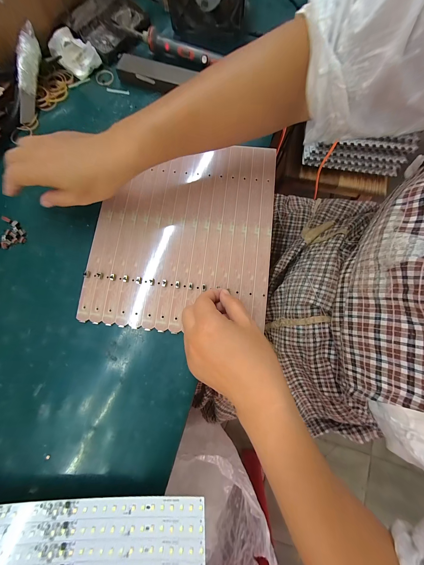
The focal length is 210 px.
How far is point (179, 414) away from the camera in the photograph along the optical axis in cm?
24.4

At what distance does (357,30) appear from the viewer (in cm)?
15.7

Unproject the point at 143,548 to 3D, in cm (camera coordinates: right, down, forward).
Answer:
(-6.9, 26.8, 20.7)

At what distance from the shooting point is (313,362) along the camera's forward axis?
10.86 inches

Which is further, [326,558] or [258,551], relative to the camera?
[258,551]

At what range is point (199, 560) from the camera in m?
0.204

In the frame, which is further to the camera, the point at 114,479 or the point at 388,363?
the point at 114,479

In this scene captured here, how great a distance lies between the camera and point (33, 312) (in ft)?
0.891

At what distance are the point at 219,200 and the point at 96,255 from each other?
186 mm

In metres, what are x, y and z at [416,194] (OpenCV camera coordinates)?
(0.172, -0.074, 0.173)

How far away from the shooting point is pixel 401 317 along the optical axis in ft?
0.543

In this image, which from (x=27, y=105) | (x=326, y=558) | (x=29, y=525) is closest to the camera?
(x=326, y=558)

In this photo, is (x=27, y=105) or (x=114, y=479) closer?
(x=114, y=479)

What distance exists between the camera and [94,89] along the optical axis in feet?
1.156

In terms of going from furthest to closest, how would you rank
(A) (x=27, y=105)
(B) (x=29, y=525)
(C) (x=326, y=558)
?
(A) (x=27, y=105) → (B) (x=29, y=525) → (C) (x=326, y=558)

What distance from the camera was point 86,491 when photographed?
8.78 inches

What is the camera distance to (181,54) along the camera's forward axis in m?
0.340

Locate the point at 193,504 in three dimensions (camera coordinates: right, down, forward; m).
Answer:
(-0.019, 0.230, 0.213)

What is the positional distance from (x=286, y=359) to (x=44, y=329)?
13.14 inches

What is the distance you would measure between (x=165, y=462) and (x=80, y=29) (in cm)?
66.7

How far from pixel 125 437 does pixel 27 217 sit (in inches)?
12.87

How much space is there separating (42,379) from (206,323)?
23.3 centimetres

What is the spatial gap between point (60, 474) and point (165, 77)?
553mm
